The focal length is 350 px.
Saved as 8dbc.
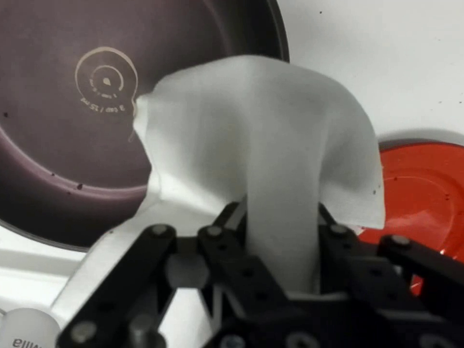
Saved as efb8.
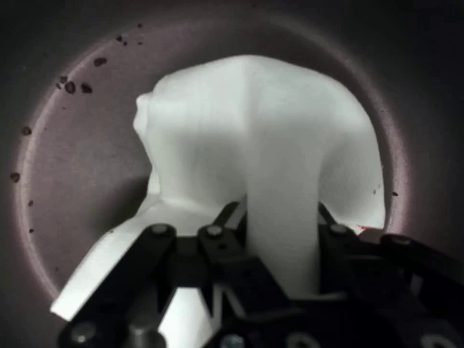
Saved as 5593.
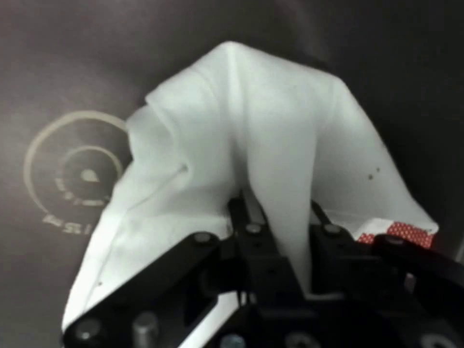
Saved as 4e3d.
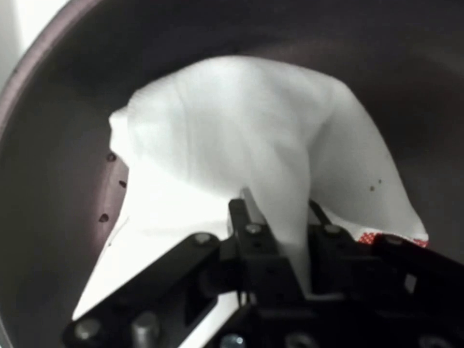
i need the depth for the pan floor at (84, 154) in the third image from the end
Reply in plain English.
The z-distance from the camera to the pan floor at (84, 154) in the third image from the end is 20.9 centimetres.
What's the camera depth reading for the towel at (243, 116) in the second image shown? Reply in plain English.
The estimated depth of the towel at (243, 116) in the second image shown from the camera is 17.7 centimetres.
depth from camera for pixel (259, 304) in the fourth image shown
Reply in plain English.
The distance between the lens and pixel (259, 304) in the fourth image shown is 8.7 centimetres.
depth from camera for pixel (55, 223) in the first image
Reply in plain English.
The distance from the camera to pixel (55, 223) in the first image is 32.8 centimetres.
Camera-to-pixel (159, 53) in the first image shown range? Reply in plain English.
The camera is separated from pixel (159, 53) in the first image shown by 31.6 centimetres.
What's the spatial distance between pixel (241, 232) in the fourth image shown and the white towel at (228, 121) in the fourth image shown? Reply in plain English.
Going straight from pixel (241, 232) in the fourth image shown to the white towel at (228, 121) in the fourth image shown covers 5.3 centimetres.
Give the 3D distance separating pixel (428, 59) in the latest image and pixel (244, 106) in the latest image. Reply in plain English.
The Euclidean distance from pixel (428, 59) in the latest image to pixel (244, 106) in the latest image measures 9.2 centimetres.
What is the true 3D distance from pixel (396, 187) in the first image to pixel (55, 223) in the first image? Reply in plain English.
From pixel (396, 187) in the first image to pixel (55, 223) in the first image it is 35.5 centimetres.
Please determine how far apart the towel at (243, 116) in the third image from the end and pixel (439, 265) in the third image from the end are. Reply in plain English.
The 3D distance between the towel at (243, 116) in the third image from the end and pixel (439, 265) in the third image from the end comes to 10.3 centimetres.
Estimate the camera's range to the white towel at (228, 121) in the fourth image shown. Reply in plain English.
The image puts the white towel at (228, 121) in the fourth image shown at a depth of 15.7 centimetres.
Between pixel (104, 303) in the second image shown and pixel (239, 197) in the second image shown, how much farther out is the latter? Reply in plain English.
Along the optical axis, pixel (239, 197) in the second image shown is offset behind pixel (104, 303) in the second image shown by 8.0 centimetres.
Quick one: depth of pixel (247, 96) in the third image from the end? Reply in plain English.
The range from the camera to pixel (247, 96) in the third image from the end is 17.7 centimetres.
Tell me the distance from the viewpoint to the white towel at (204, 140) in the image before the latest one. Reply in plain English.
By my estimate, the white towel at (204, 140) in the image before the latest one is 15.3 centimetres from the camera.
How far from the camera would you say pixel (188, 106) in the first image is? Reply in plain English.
The range from the camera to pixel (188, 106) in the first image is 17.5 centimetres.
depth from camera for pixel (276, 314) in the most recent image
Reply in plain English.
The camera is separated from pixel (276, 314) in the most recent image by 8.2 centimetres.
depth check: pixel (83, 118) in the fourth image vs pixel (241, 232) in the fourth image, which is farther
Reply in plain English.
Between pixel (83, 118) in the fourth image and pixel (241, 232) in the fourth image, the more distant from the lens is pixel (83, 118) in the fourth image.
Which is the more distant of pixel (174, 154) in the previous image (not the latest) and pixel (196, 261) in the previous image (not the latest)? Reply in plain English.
As for pixel (174, 154) in the previous image (not the latest) and pixel (196, 261) in the previous image (not the latest), the farther away is pixel (174, 154) in the previous image (not the latest).
